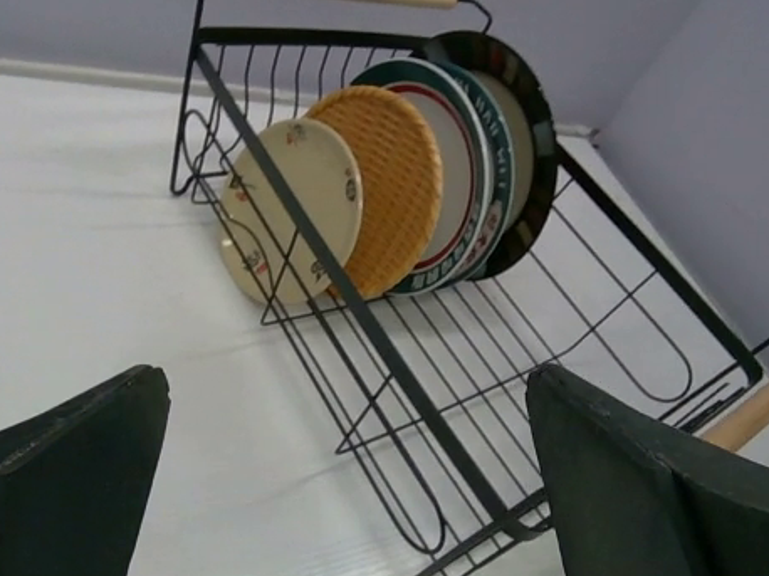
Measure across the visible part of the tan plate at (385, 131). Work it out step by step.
Actual span ≈ 15.9 cm
Opposite edges: (361, 86), (407, 272)
Span in the image = √((407 - 361)² + (272 - 86)²) = 192 px
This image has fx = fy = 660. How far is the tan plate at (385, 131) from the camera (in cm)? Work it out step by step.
Distance from the camera = focal length × actual span / span in the image = 660 × 15.9 / 192 = 54.7 cm
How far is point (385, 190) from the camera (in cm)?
53.3
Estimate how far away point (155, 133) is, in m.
0.626
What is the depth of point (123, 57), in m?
0.678
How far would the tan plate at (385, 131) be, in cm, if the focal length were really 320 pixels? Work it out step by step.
Distance from the camera = focal length × actual span / span in the image = 320 × 15.9 / 192 = 26.5 cm
